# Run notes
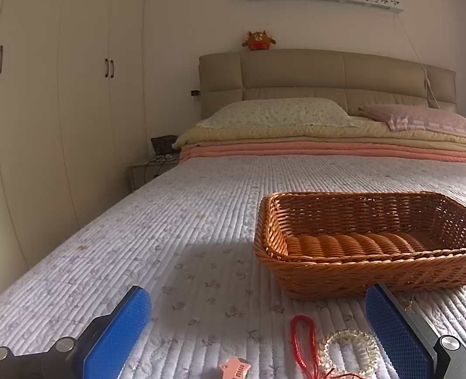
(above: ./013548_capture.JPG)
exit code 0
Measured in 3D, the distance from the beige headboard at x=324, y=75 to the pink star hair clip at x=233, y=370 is 1.7 m.
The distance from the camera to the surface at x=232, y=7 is 1.7 m.
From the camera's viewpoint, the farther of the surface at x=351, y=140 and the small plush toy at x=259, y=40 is the small plush toy at x=259, y=40.
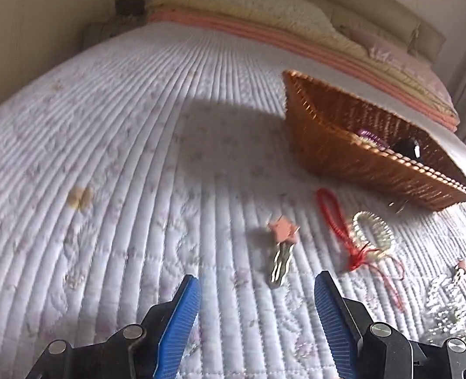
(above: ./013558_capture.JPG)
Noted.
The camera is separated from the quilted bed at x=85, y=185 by 0.2 m.
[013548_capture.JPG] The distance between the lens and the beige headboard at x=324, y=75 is 1.5 m.
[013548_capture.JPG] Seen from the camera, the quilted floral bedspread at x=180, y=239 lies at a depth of 0.4 m.
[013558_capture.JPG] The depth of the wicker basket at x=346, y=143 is 0.2 m.
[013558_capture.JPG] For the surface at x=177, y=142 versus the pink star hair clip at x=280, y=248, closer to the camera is the pink star hair clip at x=280, y=248.
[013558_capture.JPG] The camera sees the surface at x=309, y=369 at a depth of 0.1 m.
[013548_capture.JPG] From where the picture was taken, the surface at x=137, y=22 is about 1.7 m away.
